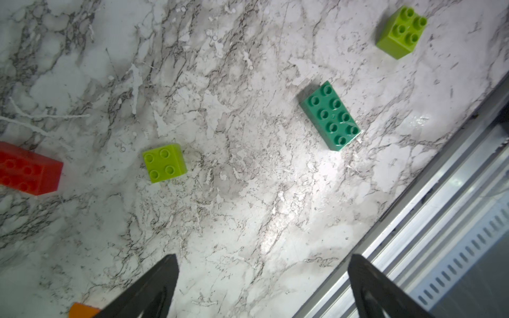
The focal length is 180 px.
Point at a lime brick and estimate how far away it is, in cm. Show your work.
Position in the image: (165, 163)
Endpoints: (160, 147), (169, 178)
Span in the image = sqrt((169 - 160)**2 + (178 - 147)**2) = 32 px
Actual span ~ 3.0 cm
Depth = focal length * actual span / span in the image = 180 * 3.0 / 32 = 16.9 cm
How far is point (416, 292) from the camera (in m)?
0.228
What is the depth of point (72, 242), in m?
0.198
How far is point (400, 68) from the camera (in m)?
0.199
